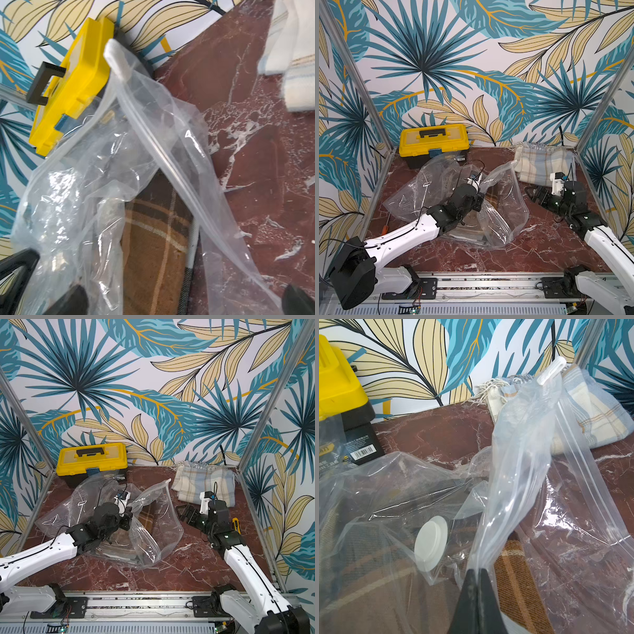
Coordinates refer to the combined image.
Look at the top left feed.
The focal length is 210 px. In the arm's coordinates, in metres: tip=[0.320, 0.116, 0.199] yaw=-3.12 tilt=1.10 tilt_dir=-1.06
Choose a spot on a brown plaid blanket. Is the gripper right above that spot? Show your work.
Brown plaid blanket: at (156, 249)
Going straight down, the gripper lands at: (306, 289)
Offset right in the image ≈ -0.175 m
Offset up in the image ≈ 0.045 m
Image right, in the arm's axes = (cos(yaw), sin(yaw)) = (cos(-3.12), sin(-3.12)) = (-1.000, -0.022)
Image up, in the arm's axes = (-sin(yaw), cos(yaw)) = (0.022, -1.000)
Move = offset right * image right + offset up * image up = -0.175 * (-1.000, -0.022) + 0.045 * (0.022, -1.000) = (0.176, -0.041) m
Target = tip + move = (0.320, 0.116) + (0.176, -0.041) = (0.496, 0.075) m
Length of the move = sqrt(0.176^2 + (-0.041)^2) = 0.181 m
Lined up (within 0.02 m)? 0.181 >= 0.02, so no
